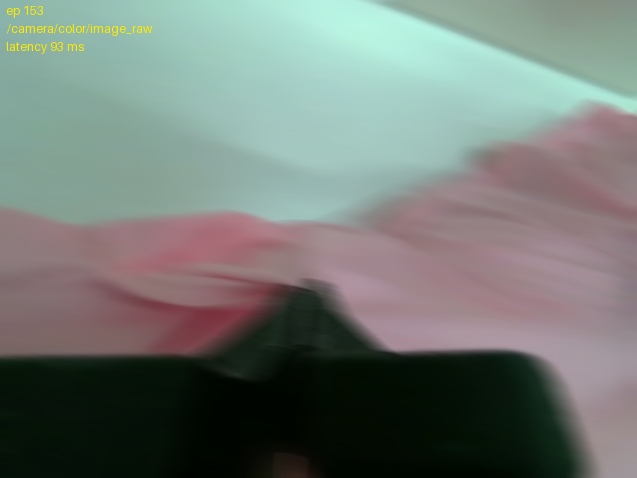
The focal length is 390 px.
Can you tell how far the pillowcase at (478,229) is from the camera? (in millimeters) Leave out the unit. 386
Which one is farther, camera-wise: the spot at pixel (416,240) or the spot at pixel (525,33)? spot at pixel (525,33)
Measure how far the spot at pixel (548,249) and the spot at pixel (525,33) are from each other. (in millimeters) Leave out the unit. 251
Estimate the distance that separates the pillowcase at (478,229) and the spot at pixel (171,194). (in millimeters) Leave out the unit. 290
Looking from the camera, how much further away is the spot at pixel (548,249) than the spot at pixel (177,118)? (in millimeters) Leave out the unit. 66
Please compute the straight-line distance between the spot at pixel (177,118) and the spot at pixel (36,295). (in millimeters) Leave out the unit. 175
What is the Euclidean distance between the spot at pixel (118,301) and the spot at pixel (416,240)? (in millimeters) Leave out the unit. 255
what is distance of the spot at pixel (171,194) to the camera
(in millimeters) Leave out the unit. 325
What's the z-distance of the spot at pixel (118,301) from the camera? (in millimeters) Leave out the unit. 272
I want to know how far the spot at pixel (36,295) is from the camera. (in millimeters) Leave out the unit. 260
